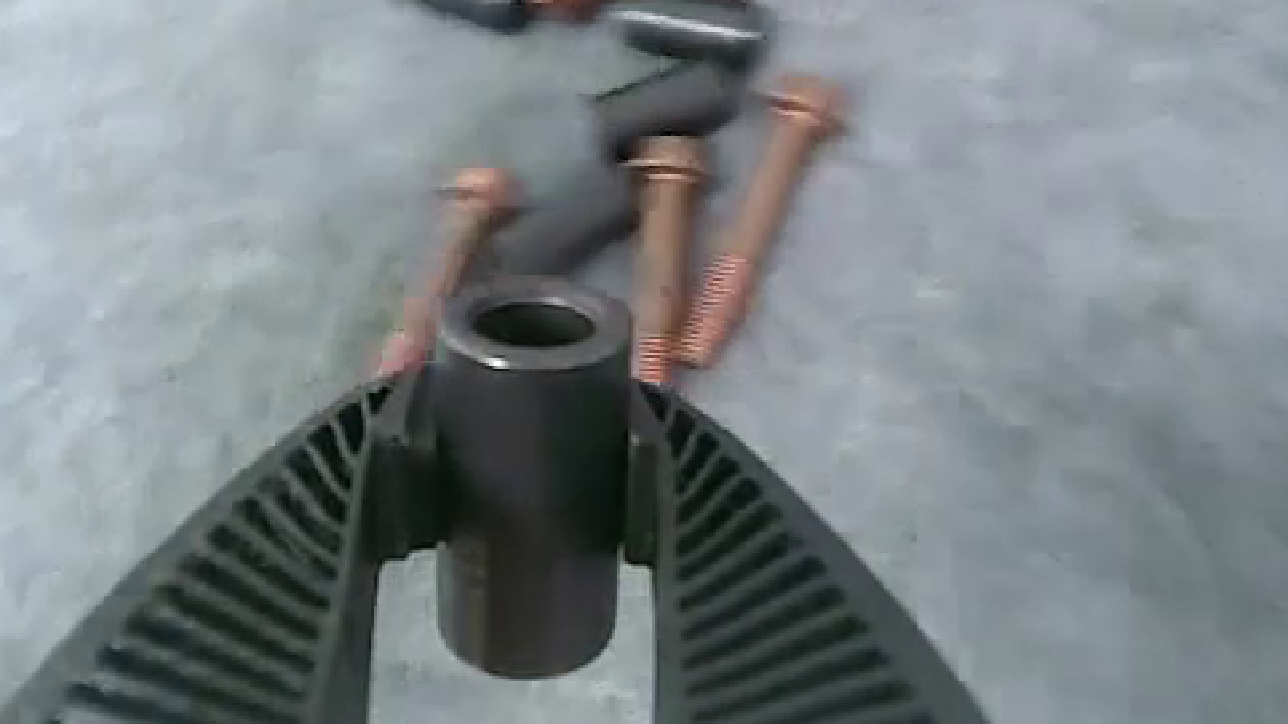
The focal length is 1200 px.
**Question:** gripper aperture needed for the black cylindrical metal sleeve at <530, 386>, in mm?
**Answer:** 19 millimeters.

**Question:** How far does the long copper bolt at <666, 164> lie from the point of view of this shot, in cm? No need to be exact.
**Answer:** 29 centimeters.

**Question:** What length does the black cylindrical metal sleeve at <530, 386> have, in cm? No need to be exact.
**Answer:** 4 centimeters.

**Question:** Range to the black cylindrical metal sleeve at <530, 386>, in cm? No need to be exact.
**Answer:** 12 centimeters.

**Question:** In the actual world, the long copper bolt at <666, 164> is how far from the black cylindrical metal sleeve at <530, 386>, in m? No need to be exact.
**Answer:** 0.17 meters.

